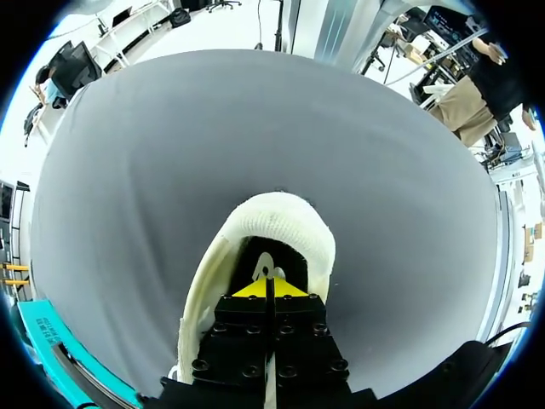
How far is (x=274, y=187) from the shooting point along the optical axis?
18.4 cm

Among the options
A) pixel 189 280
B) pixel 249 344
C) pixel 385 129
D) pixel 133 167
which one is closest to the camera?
pixel 249 344

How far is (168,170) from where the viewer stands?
18.3cm

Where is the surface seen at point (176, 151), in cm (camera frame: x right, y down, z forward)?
(-11.4, -6.9, 18.8)

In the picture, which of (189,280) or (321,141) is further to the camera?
(321,141)

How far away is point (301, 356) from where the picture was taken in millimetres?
49

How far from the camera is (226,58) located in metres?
0.226

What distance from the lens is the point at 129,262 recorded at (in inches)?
6.30

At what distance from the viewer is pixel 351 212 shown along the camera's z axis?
18.2 cm

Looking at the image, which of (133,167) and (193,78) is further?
(193,78)

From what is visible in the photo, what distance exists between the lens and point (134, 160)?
0.184 meters

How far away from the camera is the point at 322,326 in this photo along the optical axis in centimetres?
6.5

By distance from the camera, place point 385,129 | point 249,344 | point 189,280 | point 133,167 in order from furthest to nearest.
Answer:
point 385,129 > point 133,167 > point 189,280 > point 249,344

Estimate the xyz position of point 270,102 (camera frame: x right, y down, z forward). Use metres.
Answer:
(-0.001, -0.138, 0.206)

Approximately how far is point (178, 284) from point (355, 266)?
0.622 ft

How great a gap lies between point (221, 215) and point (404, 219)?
22.1 cm

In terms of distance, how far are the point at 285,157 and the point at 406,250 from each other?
0.627 feet

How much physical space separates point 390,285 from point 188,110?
0.344m

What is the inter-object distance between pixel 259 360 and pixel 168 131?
25.0 centimetres

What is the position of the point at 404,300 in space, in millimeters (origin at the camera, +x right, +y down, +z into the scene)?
(175, 120, 164)

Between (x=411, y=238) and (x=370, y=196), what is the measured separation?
86 millimetres

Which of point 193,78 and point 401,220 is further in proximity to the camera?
point 193,78

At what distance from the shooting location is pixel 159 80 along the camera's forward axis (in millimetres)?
215
